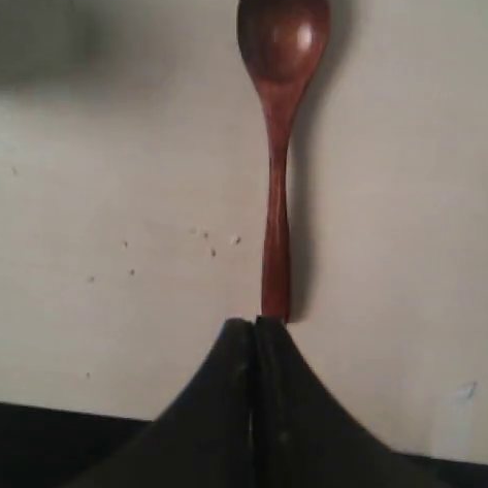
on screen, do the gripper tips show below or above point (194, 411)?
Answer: Above
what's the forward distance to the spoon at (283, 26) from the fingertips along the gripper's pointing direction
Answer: 0.131 metres
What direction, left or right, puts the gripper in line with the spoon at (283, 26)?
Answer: Right
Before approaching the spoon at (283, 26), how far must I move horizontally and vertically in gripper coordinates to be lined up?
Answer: 0.013 metres to the right and 0.073 metres up
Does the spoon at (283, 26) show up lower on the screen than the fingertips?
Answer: No
